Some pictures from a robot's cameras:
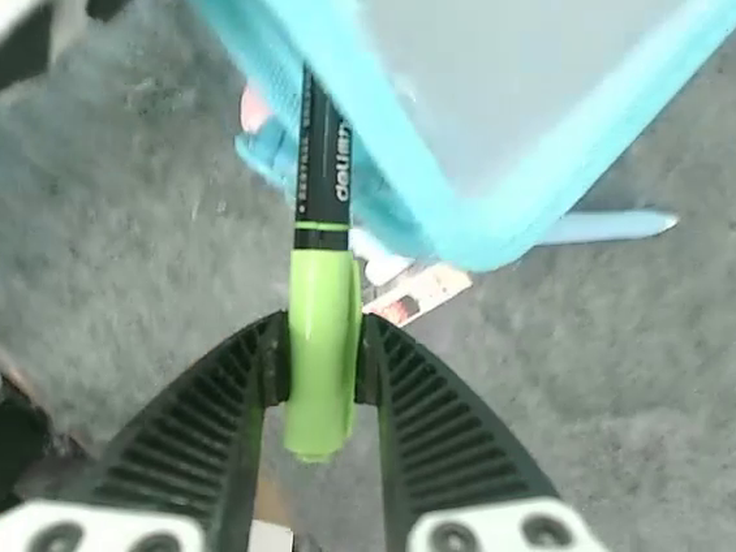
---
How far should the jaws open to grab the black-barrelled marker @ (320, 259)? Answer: 0.6 inches.
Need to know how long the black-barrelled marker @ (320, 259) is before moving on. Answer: 3.3 inches.
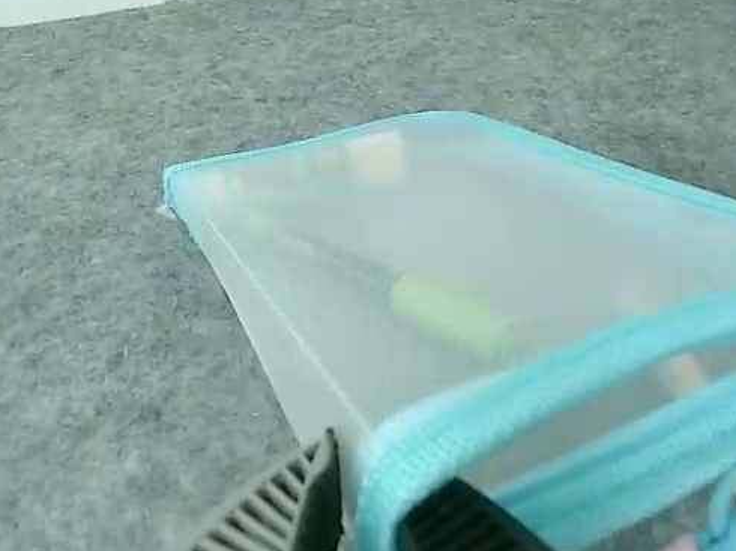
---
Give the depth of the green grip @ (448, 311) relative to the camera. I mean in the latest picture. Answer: 7.7 inches.
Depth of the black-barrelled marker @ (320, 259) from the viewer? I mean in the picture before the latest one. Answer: 5.1 inches.
